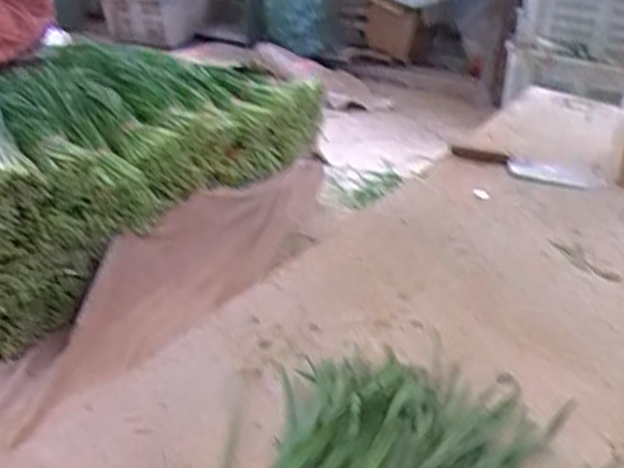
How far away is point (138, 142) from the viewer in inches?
53.09

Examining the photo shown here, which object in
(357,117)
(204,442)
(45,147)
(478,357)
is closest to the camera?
(204,442)

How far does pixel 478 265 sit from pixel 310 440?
1.440 feet

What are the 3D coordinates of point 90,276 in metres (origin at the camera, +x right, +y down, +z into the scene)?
(-0.426, 0.082, 1.353)

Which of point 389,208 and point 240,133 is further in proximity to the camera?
point 240,133

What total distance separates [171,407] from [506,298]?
1.457ft

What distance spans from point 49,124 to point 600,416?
1043 millimetres

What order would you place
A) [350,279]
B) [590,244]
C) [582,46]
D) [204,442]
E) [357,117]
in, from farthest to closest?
[357,117] > [582,46] > [590,244] > [350,279] > [204,442]

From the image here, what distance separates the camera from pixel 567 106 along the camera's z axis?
170.0 cm

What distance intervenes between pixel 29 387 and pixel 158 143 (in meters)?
0.51

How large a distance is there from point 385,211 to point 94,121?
2.318 feet

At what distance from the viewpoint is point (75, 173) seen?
122.2cm

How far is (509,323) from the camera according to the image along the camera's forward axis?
2.730 feet

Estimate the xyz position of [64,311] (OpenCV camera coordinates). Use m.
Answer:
(-0.479, 0.150, 1.357)

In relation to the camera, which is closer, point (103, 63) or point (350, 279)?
point (350, 279)

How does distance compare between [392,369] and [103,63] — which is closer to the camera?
[392,369]

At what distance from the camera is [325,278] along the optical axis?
34.04 inches

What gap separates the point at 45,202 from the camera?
1188 mm

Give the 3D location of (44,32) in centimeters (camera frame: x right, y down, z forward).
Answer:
(-77.3, -58.2, 203.2)

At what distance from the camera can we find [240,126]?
60.25 inches

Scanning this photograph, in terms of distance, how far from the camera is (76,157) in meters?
1.22

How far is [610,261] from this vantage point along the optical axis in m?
1.01

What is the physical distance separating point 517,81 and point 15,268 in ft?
6.69
